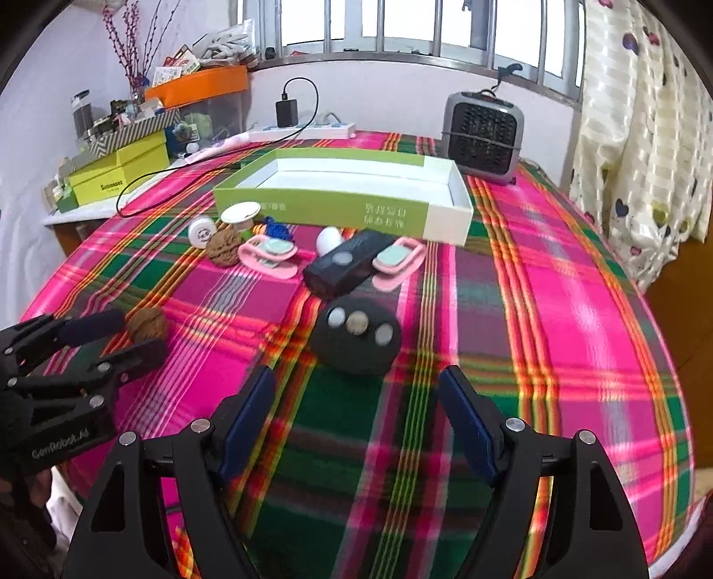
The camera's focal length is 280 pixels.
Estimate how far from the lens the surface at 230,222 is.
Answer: 19.3 cm
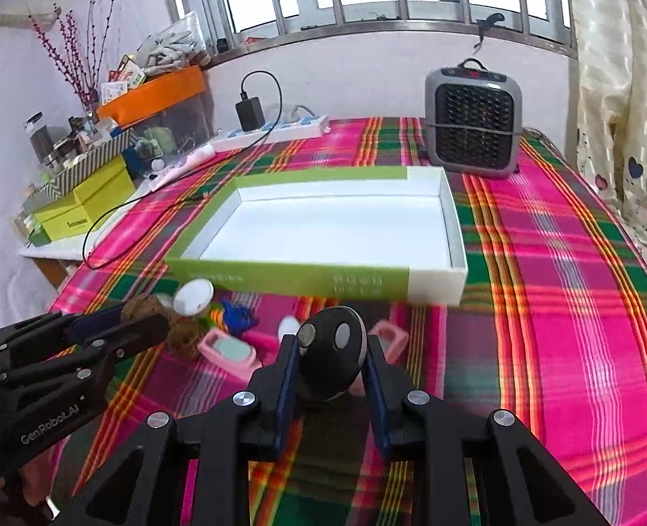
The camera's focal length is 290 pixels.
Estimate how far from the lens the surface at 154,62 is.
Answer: 43.1 cm
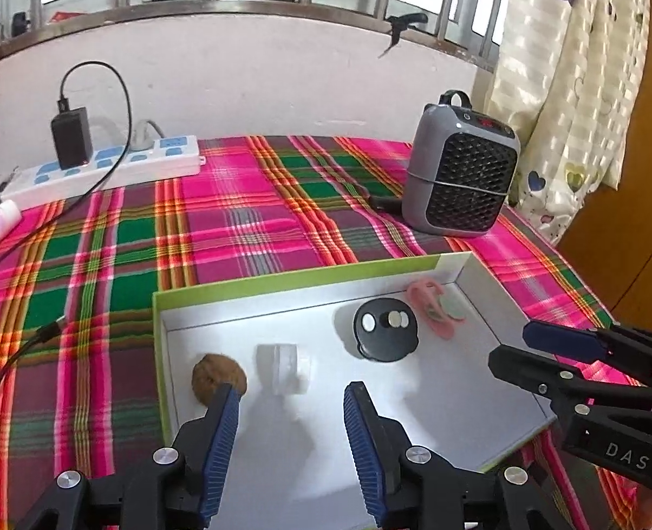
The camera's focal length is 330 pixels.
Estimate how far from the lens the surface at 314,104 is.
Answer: 52.9 cm
